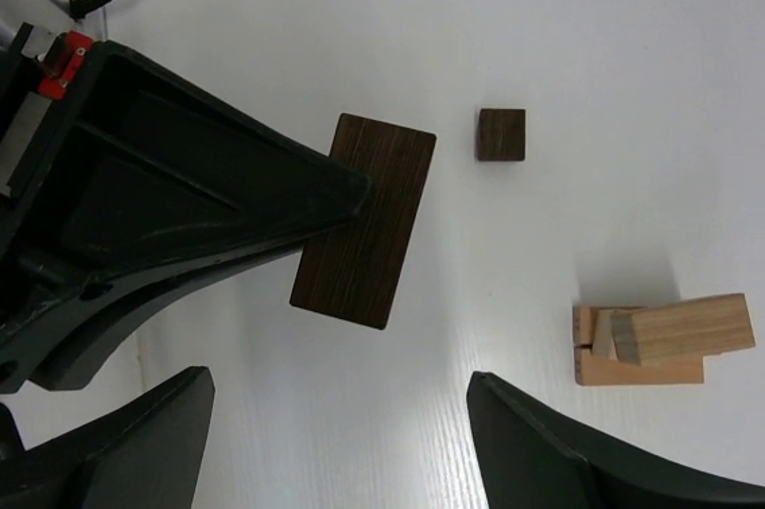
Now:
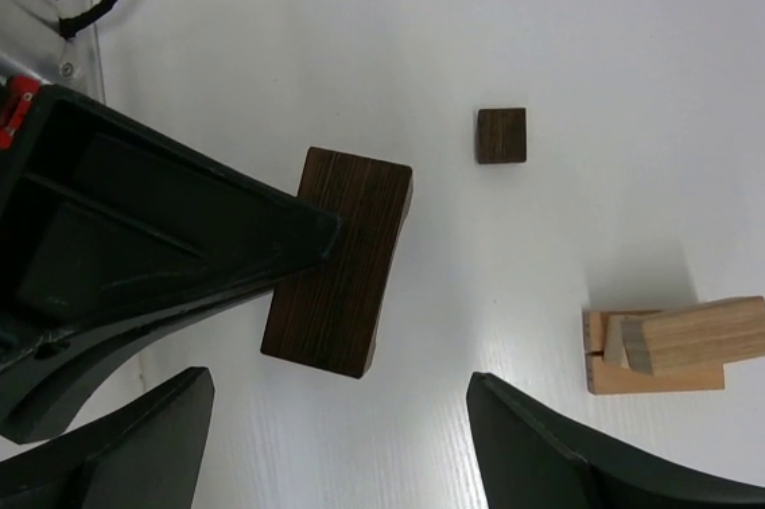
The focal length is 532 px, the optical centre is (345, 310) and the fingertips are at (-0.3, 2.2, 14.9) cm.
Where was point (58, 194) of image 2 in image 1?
[106, 144]
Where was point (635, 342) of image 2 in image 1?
[624, 334]
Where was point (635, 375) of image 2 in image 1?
[622, 366]
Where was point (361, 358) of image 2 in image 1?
[385, 310]
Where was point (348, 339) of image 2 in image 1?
[374, 293]
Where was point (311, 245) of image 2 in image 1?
[343, 203]
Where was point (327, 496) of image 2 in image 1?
[321, 477]
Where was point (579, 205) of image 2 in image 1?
[573, 204]
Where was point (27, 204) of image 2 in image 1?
[74, 153]
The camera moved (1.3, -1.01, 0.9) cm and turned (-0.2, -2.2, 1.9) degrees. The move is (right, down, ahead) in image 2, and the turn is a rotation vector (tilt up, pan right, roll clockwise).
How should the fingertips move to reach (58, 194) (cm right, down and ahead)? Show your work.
Match in image 1: (106, 144)
Lens distortion: small
Corrected for the turn = (106, 144) rotated by (0.2, 2.2, -1.9) degrees = (125, 152)
Parallax in x = 125 - 58 = 67 px
Pixels from centre = 125 - 345 = -220 px
Depth = (focal length * move right - pixels from centre * move ahead) / parallax = (532 * 1.3 - (-220) * 0.9) / 67 = (691.6 - (-198)) / 67 = 889.6 / 67 = 13.3 cm
Right of the camera = (x - centre x) * depth / focal length = (58 - 345) * 13.3 / 532 = -7.2 cm
Down from the camera = (y - centre y) * depth / focal length = (194 - 310) * 13.3 / 532 = -2.9 cm
From the fingertips = (right, down, depth) - fingertips = (-7.2, -2.9, 13.3) - (-0.3, 2.2, 14.9) = (-6.9, -5.1, -1.6) cm
If I closed now, would that point be between the fingertips? no
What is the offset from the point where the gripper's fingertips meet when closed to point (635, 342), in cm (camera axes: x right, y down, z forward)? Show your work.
Match in image 1: (624, 334)
Lens distortion: small
Corrected for the turn = (624, 334) rotated by (0.2, 2.2, -1.9) degrees = (651, 323)
Parallax in y = 323 - 342 = -19 px
Pixels from centre = 323 - 310 = 13 px
Depth = (focal length * move down - pixels from centre * move ahead) / parallax = (532 * (-1.01) - 13 * 0.9) / (-19) = (-537.32 - 11.7) / (-19) = -549.02 / (-19) = 28.9 cm
Right of the camera: about 15.9 cm
Down from the camera: about 1.7 cm
From the fingertips = (right, down, depth) - fingertips = (15.9, 1.7, 28.9) - (-0.3, 2.2, 14.9) = (16.2, -0.5, 14.0) cm
If I closed now, would that point be between the fingertips? no
